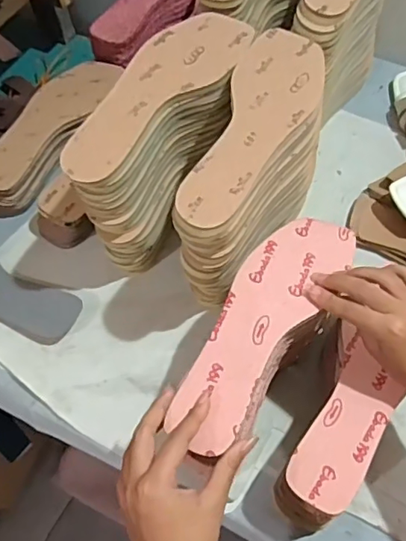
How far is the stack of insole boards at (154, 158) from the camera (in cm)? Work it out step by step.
Opposite edges: (241, 21), (112, 259)
Actual size ≈ 29.6 cm
Apparent size = sqrt((241 - 112)^2 + (259 - 21)^2) = 271 px
Focal length ≈ 530 px
Depth = focal length * actual size / apparent size = 530 * 29.6 / 271 = 57.9 cm
